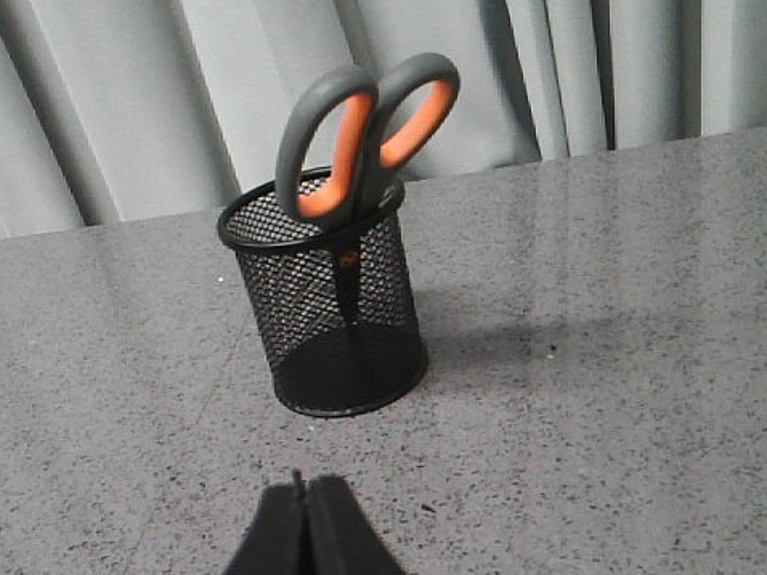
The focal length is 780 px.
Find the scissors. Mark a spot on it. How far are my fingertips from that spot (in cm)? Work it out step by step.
Where the fingertips would meet: at (312, 540), depth: about 11.7 cm
Scissors: at (368, 159), depth: about 30.3 cm
Forward = object depth - fingertip depth = 30.3 - 11.7 = 18.6 cm
Right of the fingertips: about 2.3 cm
Down from the fingertips: about -9.6 cm
Straight-line distance = sqrt(forward^2 + right^2 + down^2) = sqrt(18.6^2 + 2.3^2 + (-9.6)^2) = 21.1 cm
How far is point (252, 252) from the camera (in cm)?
33.9
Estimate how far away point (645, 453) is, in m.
0.311
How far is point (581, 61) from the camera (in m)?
0.574
